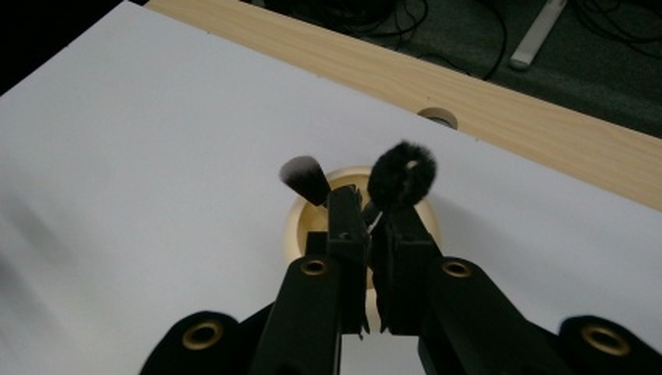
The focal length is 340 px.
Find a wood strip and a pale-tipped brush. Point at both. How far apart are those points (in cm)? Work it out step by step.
Wood strip: pixel (470, 94), depth ≈ 39.2 cm
Pale-tipped brush: pixel (303, 178), depth ≈ 20.4 cm
Difference across the image ≈ 20.7 cm
Depth difference = 39.2 − 20.4 = 18.8 cm
Total distance = √(difference across the image² + depth difference²) = √(20.7² + 18.8²) = 28.0 cm
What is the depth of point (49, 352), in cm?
30.6
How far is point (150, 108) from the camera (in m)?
0.430
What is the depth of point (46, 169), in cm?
41.3
